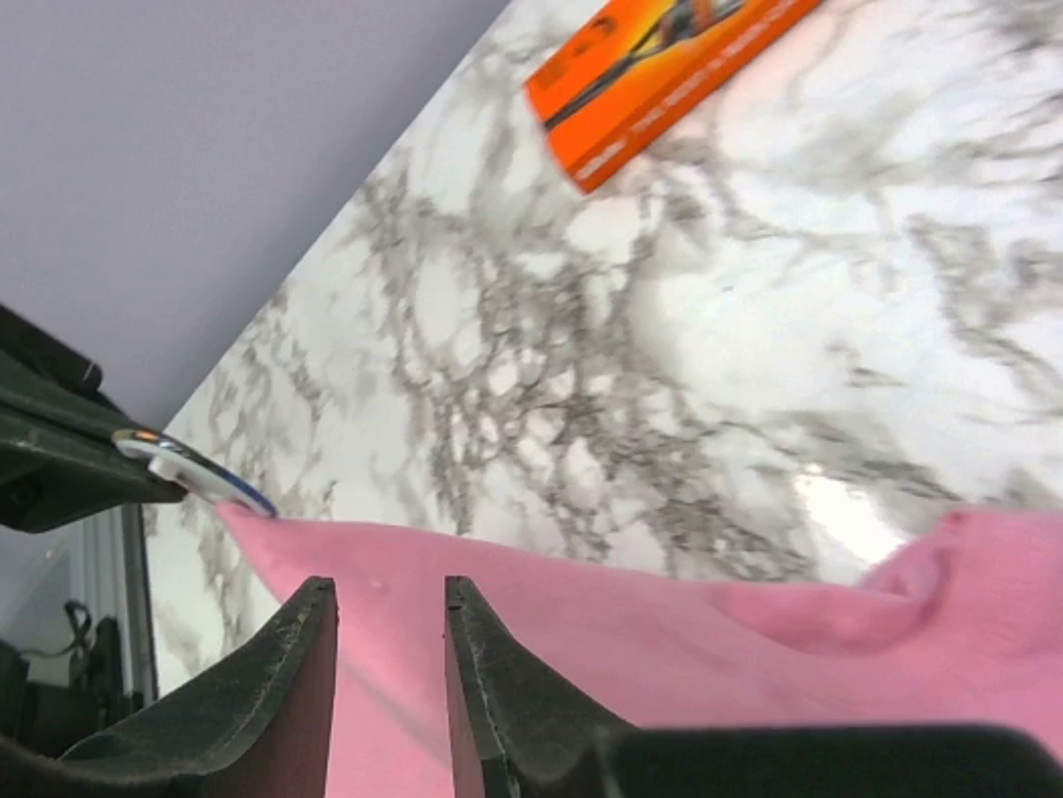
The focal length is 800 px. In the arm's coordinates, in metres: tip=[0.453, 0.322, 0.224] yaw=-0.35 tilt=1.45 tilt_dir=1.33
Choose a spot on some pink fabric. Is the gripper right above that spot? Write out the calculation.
Pink fabric: pixel (948, 635)
Where the gripper would land: (783, 762)
Error right in the picture ≈ 0.064 m
Error up in the picture ≈ 0.028 m
Picture right, in the arm's axes = (cos(yaw), sin(yaw)) = (cos(-0.35), sin(-0.35)) = (0.939, -0.343)
Picture up, in the arm's axes = (-sin(yaw), cos(yaw)) = (0.343, 0.939)
Move = error right · picture right + error up · picture up = 0.064 · (0.939, -0.343) + 0.028 · (0.343, 0.939) = (0.070, 0.004) m
Goal = tip + move = (0.453, 0.322) + (0.070, 0.004) = (0.523, 0.326) m
Distance to move = √(0.070² + 0.004²) = 0.070 m
Lined up (within 0.02 m)? 0.070 ≥ 0.02, so no
